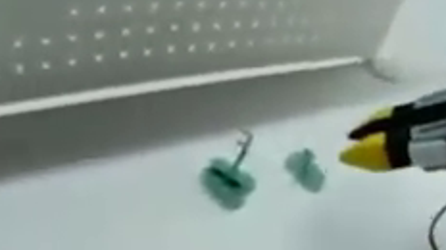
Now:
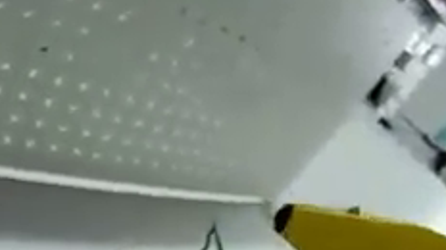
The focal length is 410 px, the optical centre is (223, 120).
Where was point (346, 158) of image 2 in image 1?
[429, 9]
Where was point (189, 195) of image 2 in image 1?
[292, 68]
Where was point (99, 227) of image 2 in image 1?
[214, 118]
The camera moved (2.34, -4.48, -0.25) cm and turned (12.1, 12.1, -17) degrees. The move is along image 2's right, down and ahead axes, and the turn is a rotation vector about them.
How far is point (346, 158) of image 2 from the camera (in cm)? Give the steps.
In image 1: (429, 9)
Lens distortion: too large to triangulate
Depth by eye ≈ 113.9 cm
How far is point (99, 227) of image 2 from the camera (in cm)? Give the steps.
In image 1: (214, 118)
Lens distortion: too large to triangulate
Depth by eye ≈ 41.3 cm
